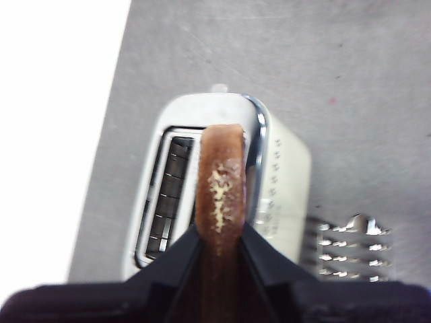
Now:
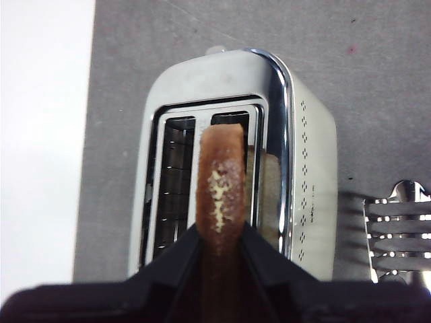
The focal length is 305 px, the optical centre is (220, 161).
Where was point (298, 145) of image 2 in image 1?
[269, 172]
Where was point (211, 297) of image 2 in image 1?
moved
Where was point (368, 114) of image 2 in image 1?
[339, 156]
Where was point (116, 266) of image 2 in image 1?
[112, 255]
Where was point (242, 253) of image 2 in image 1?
on the gripper
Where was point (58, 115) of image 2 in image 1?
[79, 115]
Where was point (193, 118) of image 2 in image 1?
[193, 139]
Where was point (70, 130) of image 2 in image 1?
[87, 129]
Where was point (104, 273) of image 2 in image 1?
[96, 260]
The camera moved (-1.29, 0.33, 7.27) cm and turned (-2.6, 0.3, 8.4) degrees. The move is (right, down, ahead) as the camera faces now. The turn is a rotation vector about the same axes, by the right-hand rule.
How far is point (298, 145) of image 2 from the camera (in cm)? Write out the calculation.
In image 1: (269, 172)
Lens distortion: small
Without the rotation = (269, 172) rotated by (2.6, -0.3, -8.4) degrees = (267, 151)
Disparity in x = 267 - 298 = -31 px
Pixels from centre = 267 - 220 = 47 px
Depth = (focal length · move right - pixels from centre · move ahead) / disparity = (305 · (-1.29) - 47 · 7.27) / (-31) = (-393.45 - 341.69) / (-31) = -735.14 / (-31) = 23.7 cm
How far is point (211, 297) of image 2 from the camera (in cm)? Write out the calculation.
In image 1: it moved, so can't triangulate
Depth by eye ≈ 10.3 cm
